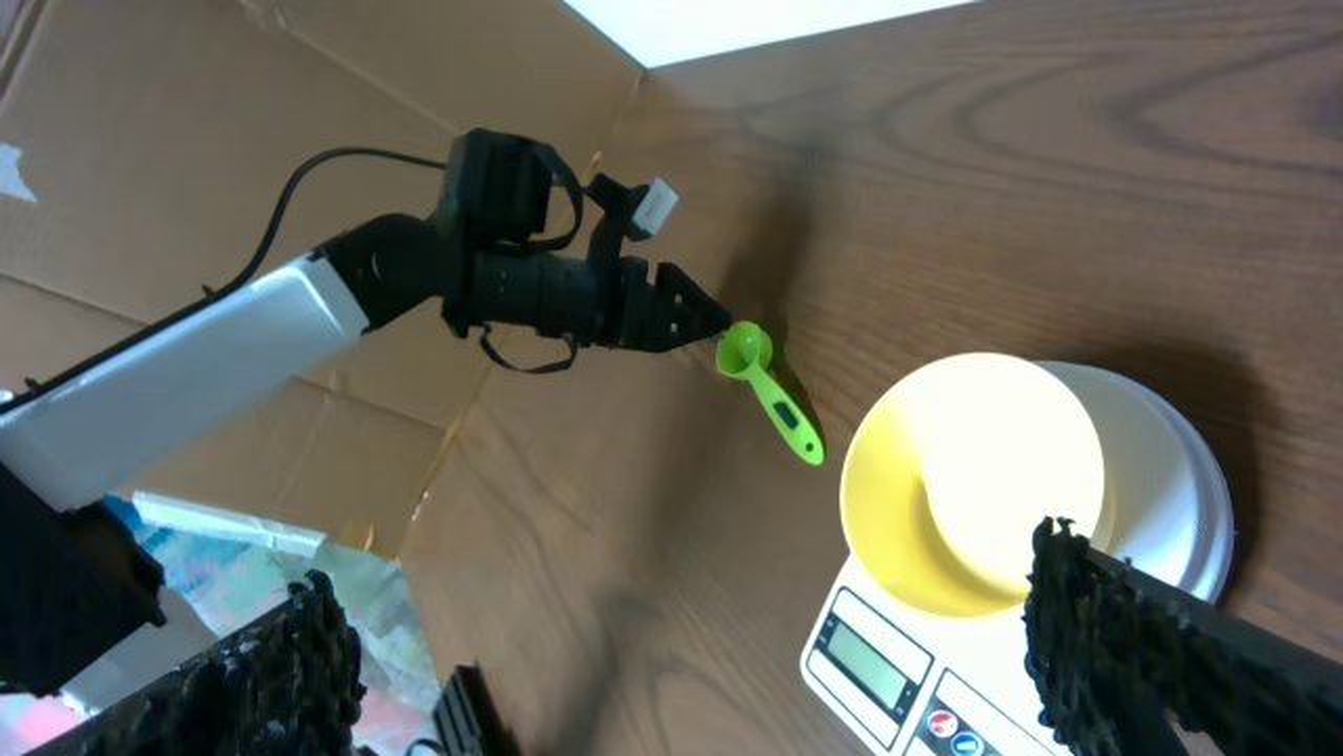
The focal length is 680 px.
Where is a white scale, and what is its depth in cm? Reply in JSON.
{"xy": [915, 673], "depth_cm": 34.1}
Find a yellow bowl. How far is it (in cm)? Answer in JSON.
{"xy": [972, 460], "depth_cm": 33.5}
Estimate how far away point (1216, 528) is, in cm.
26.8
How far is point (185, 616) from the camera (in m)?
0.389
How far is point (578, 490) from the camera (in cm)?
69.3
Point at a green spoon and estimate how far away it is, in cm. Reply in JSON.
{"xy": [743, 347], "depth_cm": 54.1}
